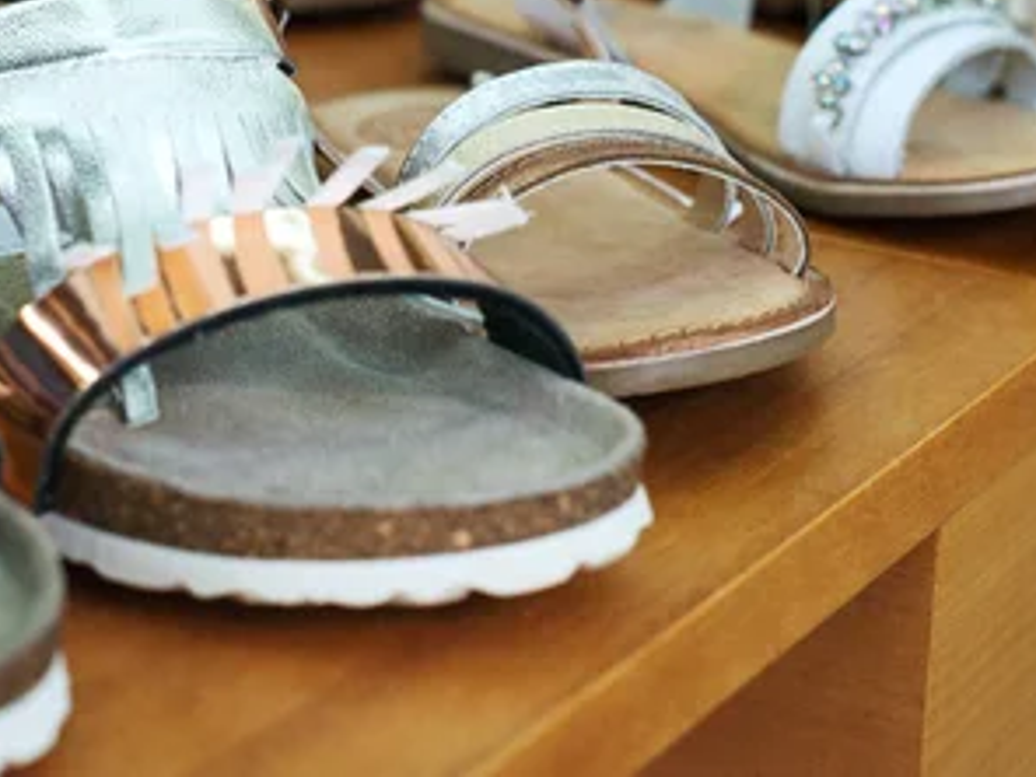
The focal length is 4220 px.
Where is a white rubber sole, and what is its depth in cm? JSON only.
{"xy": [358, 572], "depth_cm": 76.9}
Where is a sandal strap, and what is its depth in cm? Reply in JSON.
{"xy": [218, 299], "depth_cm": 77.5}
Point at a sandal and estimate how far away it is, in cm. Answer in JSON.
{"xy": [183, 281], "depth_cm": 78.1}
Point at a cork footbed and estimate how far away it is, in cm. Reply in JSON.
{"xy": [271, 404], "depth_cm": 81.6}
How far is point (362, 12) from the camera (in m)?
1.211
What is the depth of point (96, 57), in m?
0.848
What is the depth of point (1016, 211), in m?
1.057
